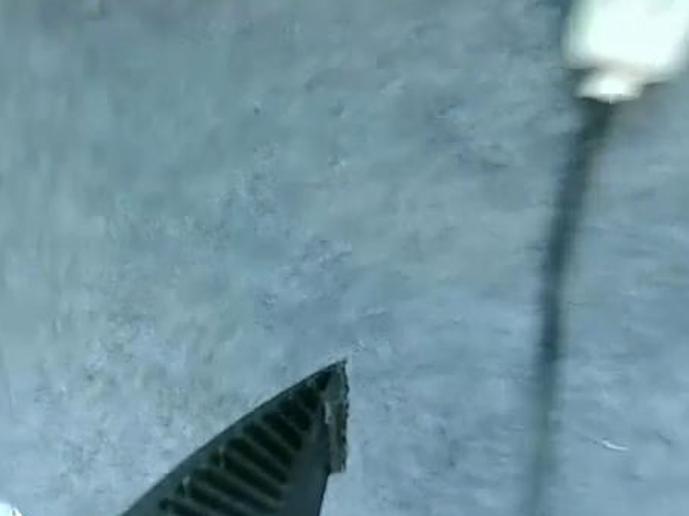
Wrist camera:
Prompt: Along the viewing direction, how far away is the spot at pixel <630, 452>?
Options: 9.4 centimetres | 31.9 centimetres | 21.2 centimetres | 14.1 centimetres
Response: 21.2 centimetres

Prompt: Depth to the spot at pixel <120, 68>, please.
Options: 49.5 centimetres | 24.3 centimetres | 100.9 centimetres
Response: 24.3 centimetres

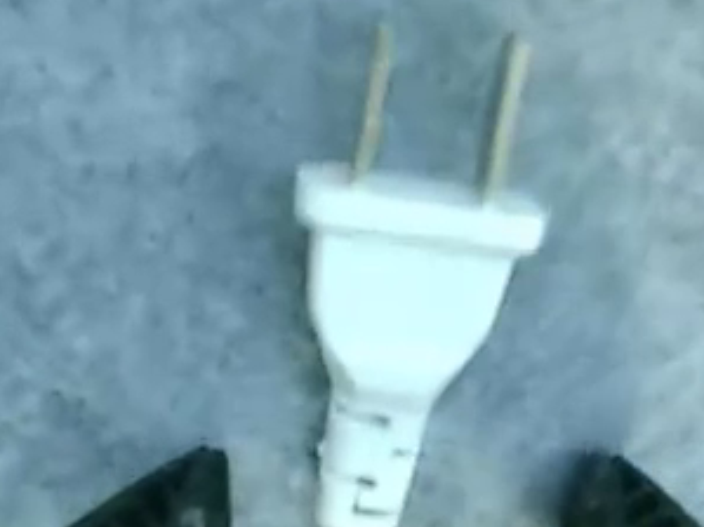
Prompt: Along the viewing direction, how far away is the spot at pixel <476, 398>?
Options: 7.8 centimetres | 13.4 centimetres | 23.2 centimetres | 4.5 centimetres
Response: 13.4 centimetres

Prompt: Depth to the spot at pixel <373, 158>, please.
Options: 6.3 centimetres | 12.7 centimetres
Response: 12.7 centimetres

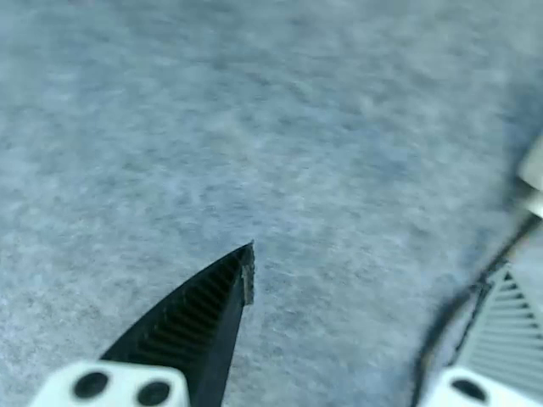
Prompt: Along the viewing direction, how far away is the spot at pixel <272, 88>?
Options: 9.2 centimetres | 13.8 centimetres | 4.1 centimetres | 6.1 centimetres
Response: 13.8 centimetres

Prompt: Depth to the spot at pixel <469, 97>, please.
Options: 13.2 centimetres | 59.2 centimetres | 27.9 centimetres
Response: 13.2 centimetres

